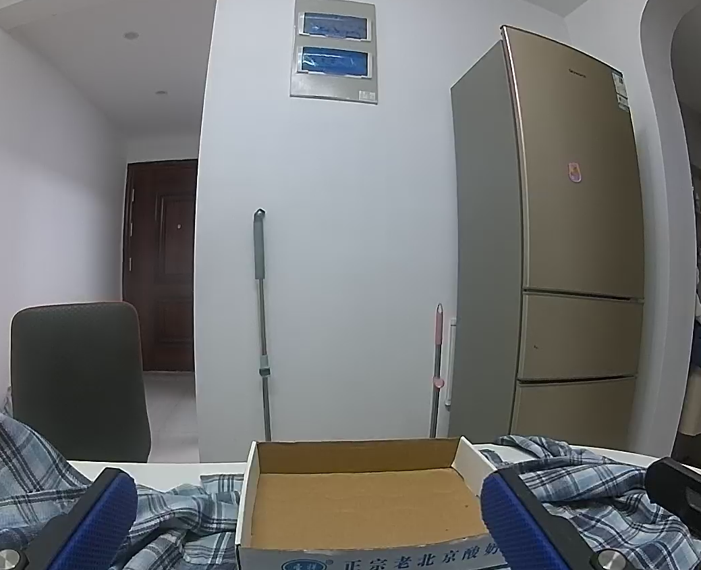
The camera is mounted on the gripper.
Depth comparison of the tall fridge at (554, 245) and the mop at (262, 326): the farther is the mop.
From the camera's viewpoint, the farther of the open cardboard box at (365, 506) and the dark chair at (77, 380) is the dark chair.
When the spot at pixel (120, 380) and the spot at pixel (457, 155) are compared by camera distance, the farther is the spot at pixel (457, 155).
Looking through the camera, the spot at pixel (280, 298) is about 143.4cm away.
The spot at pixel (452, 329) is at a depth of 154.6cm.
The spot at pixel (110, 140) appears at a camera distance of 326.1cm.
